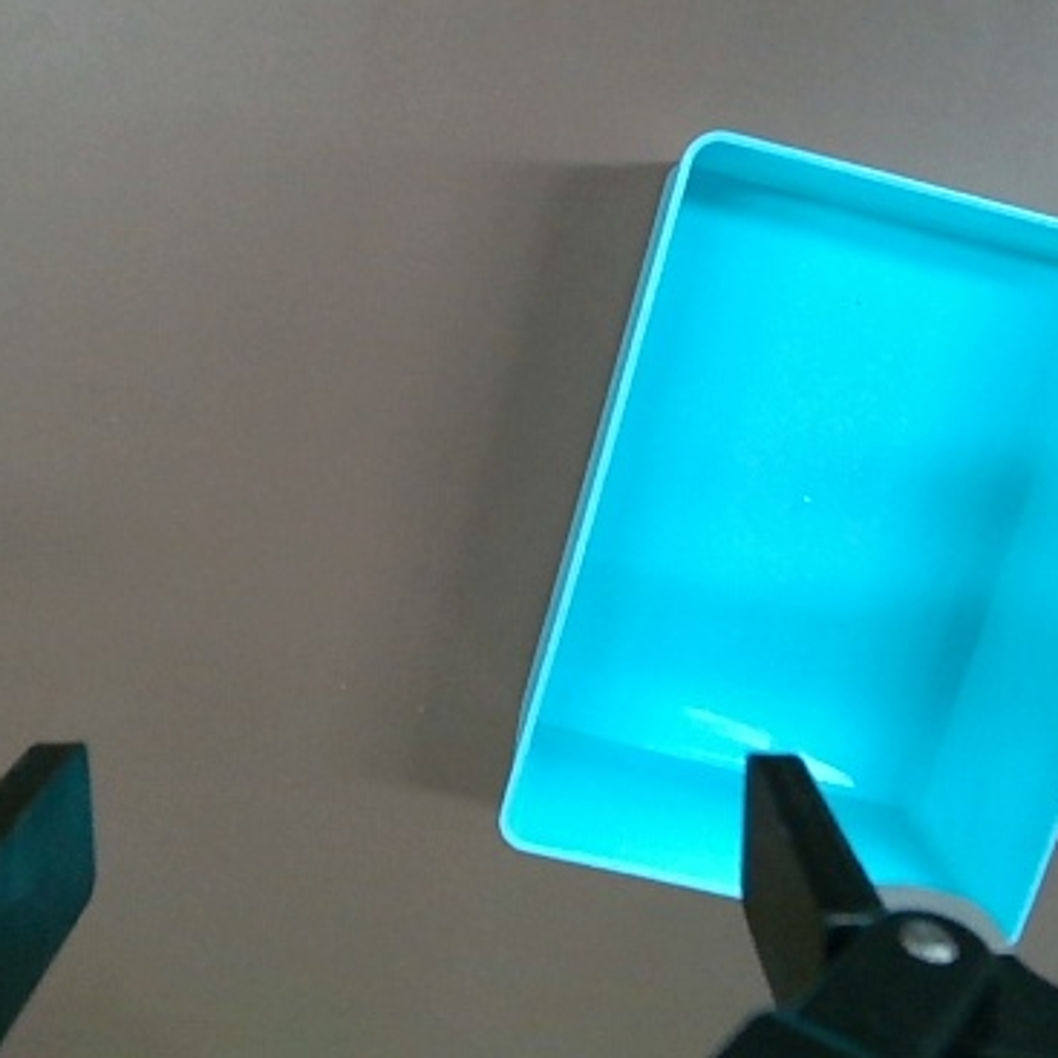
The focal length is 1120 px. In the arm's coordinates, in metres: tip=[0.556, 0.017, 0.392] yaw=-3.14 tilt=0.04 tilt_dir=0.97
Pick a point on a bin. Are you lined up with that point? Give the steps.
Bin: pixel (955, 211)
Spot straight below the gripper: (487, 373)
Error right in the picture ≈ 0.204 m
Error up in the picture ≈ 0.078 m
Picture right, in the arm's axes = (cos(yaw), sin(yaw)) = (cos(-3.14), sin(-3.14)) = (-1.000, -0.002)
Picture up, in the arm's axes = (-sin(yaw), cos(yaw)) = (0.002, -1.000)
Move = error right · picture right + error up · picture up = 0.204 · (-1.000, -0.002) + 0.078 · (0.002, -1.000) = (-0.204, -0.078) m
Goal = tip + move = (0.556, 0.017) + (-0.204, -0.078) = (0.352, -0.061) m
Length of the move = √((-0.204)² + (-0.078)²) = 0.218 m
Lined up (within 0.02 m)? 0.218 ≥ 0.02, so no
